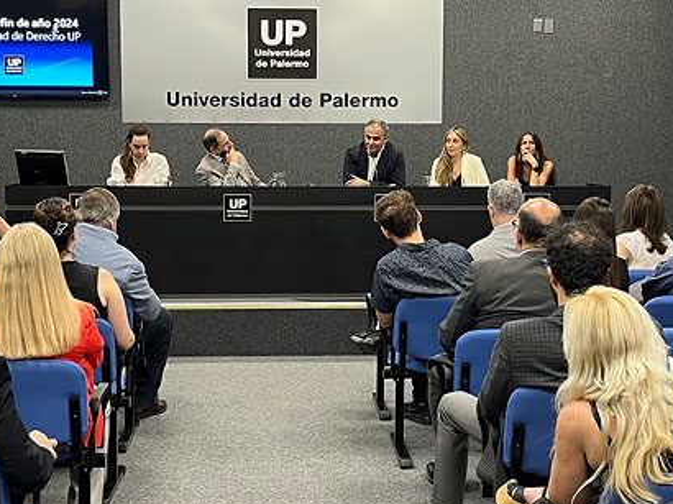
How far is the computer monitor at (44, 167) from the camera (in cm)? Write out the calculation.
Endpoints: (16, 167), (67, 167)
True size ≈ 34.6 cm
Size in the image = 67 − 16 = 51 px
Focal length ≈ 1210 px
Distance = focal length × true size / size in the image = 1210 × 34.6 / 51 = 820.9 cm
